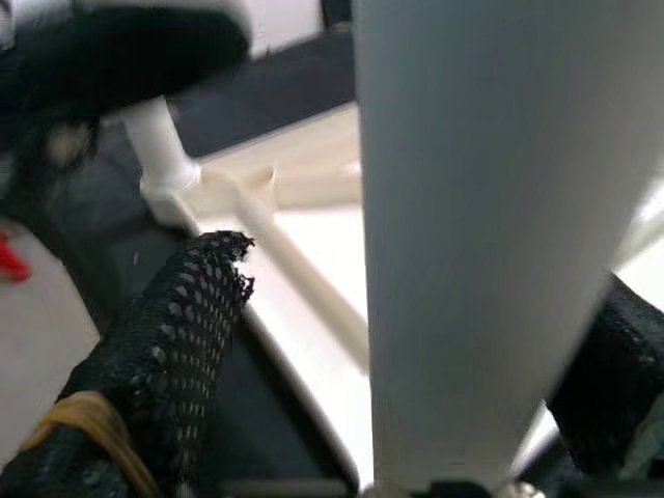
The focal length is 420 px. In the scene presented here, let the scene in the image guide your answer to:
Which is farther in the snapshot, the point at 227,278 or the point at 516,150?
the point at 227,278

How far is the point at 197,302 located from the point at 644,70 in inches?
2.78

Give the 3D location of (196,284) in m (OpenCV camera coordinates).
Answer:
(-0.024, 0.007, 0.074)

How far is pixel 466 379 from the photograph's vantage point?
62mm

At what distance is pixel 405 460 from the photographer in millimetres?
80

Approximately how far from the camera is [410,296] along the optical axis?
0.06 m

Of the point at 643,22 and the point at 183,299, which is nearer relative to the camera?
the point at 643,22

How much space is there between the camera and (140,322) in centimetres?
6.3

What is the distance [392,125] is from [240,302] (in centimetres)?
5.6

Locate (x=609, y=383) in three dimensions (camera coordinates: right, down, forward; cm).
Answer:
(4.1, 2.1, 6.2)

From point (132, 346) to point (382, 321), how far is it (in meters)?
0.04

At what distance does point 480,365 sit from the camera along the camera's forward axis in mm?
60

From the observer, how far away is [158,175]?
380 millimetres

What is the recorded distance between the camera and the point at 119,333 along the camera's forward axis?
0.06 meters

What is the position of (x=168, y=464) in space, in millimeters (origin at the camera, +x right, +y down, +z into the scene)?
(-24, 32, 61)

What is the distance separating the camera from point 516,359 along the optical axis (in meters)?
0.06

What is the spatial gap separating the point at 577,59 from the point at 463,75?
1.2 centimetres

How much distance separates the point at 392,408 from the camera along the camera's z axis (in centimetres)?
7.4

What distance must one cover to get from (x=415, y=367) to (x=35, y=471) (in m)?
0.05
